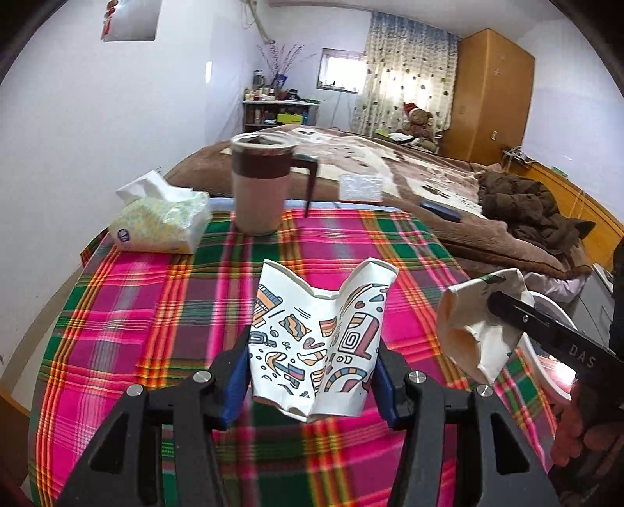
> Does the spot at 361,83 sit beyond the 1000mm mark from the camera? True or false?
true
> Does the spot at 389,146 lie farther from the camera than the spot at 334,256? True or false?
true
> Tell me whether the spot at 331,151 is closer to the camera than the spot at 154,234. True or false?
false
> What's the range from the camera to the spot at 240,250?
303mm
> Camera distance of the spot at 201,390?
68mm
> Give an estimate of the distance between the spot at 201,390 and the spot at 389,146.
1814mm
